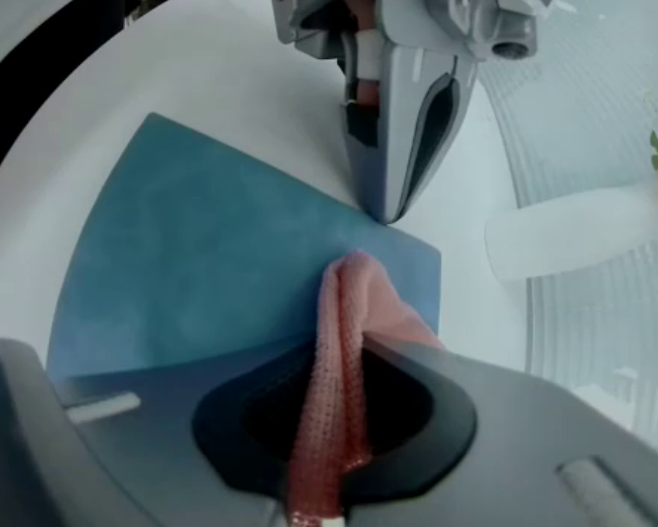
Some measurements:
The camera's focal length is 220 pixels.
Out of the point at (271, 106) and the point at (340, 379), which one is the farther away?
The point at (271, 106).
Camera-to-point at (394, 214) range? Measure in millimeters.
140 millimeters.
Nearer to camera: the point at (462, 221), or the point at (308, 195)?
The point at (308, 195).
